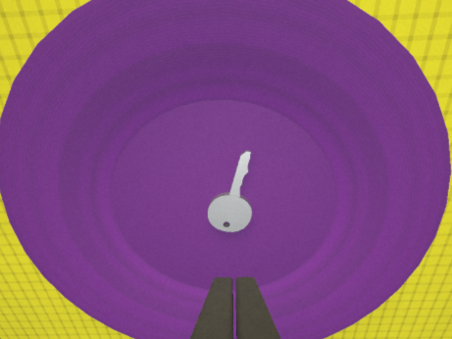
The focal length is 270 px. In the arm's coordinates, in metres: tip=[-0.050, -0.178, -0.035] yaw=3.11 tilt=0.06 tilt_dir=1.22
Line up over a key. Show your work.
Key: at (231, 203)
Spot straight below the gripper: (235, 202)
Offset right in the picture ≈ -0.002 m
Offset up in the picture ≈ 0.000 m
Picture right, in the arm's axes = (cos(yaw), sin(yaw)) = (cos(3.11), sin(3.11)) = (-1.000, 0.032)
Picture up, in the arm's axes = (-sin(yaw), cos(yaw)) = (-0.032, -1.000)
Move = offset right * picture right + offset up * picture up = -0.002 * (-1.000, 0.032) + 0.000 * (-0.032, -1.000) = (0.002, 0.000) m
Target = tip + move = (-0.050, -0.178) + (0.002, 0.000) = (-0.048, -0.178) m
Length of the move = sqrt(0.002^2 + 0.000^2) = 0.002 m
Already lined up (within 0.02 m)? 0.002 < 0.02, so yes
